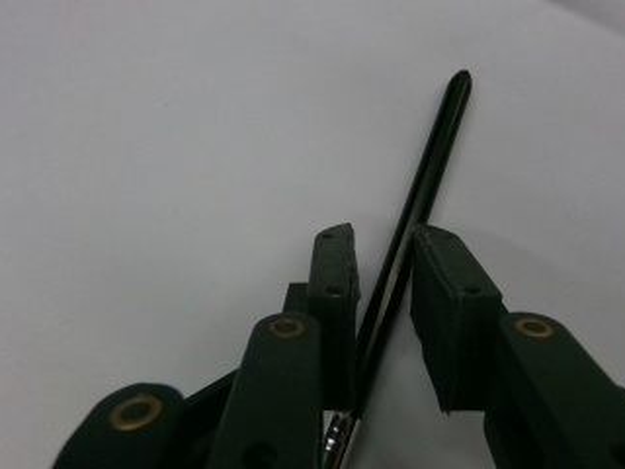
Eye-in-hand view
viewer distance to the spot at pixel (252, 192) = 12.3 centimeters
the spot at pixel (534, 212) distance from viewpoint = 11.3 centimeters
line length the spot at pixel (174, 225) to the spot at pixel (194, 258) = 1.2 centimeters
